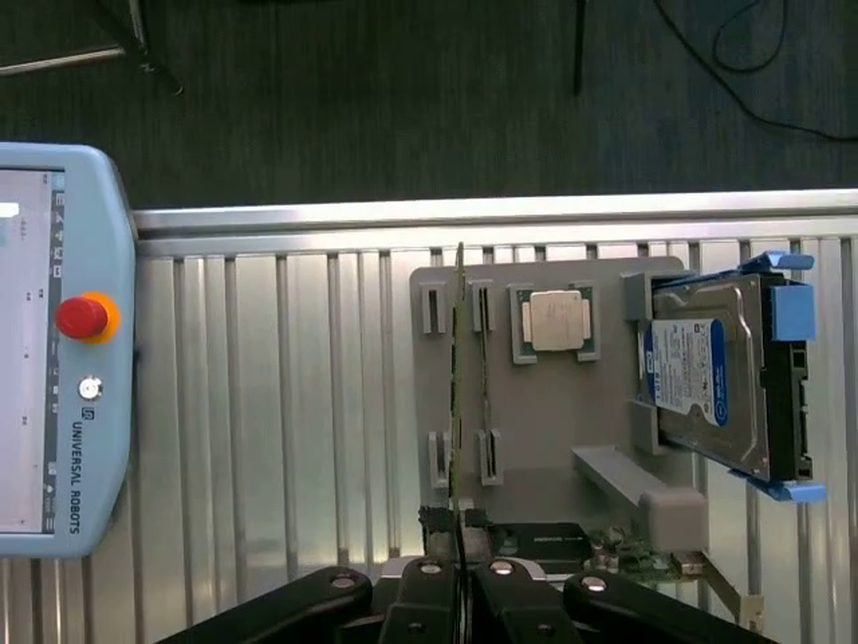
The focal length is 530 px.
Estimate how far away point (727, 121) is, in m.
1.277
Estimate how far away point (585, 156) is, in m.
1.261
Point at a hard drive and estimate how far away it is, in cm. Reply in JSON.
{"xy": [725, 348], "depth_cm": 27.7}
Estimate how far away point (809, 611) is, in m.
0.407
